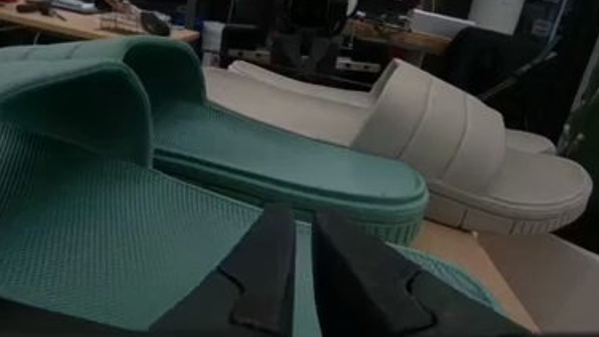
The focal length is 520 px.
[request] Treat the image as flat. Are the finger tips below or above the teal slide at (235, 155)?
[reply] below
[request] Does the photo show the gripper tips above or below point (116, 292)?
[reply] above
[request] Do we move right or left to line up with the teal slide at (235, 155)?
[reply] left
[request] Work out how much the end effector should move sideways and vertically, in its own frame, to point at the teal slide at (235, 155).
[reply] left by 1.9 cm / down by 3.4 cm
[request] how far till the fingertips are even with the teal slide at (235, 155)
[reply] 13.2 cm
